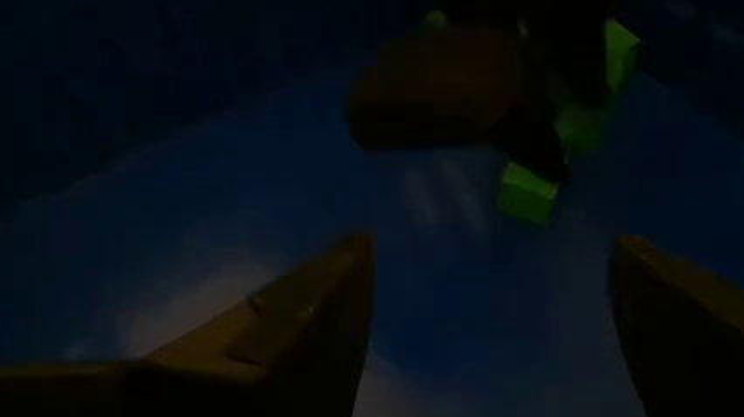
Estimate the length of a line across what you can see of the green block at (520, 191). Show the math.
Actual size ≈ 2.9 cm
Edge pixels: (501, 185), (552, 203)
Size in pixels = √((552 - 501)² + (203 - 185)²) = 54 px
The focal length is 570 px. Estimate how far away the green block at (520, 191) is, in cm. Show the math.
Distance from the camera = focal length · actual size / size in pixels = 570 · 2.9 / 54 = 30.6 cm
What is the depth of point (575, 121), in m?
0.34
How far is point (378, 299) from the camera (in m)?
0.29
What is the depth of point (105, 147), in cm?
33.4
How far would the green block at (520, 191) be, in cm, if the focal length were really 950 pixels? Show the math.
Distance from the camera = focal length · actual size / size in pixels = 950 · 2.9 / 54 = 51.0 cm
